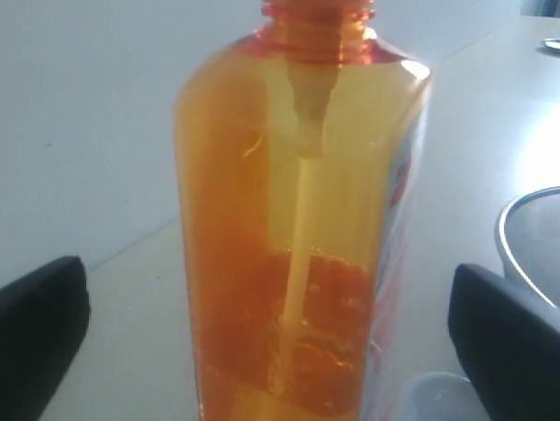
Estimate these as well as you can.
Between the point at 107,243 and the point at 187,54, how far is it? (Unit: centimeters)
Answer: about 17.2cm
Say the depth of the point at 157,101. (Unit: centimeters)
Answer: about 36.4cm
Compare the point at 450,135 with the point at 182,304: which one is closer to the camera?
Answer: the point at 182,304
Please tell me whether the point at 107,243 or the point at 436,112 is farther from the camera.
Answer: the point at 436,112
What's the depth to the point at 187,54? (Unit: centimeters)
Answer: about 36.9cm
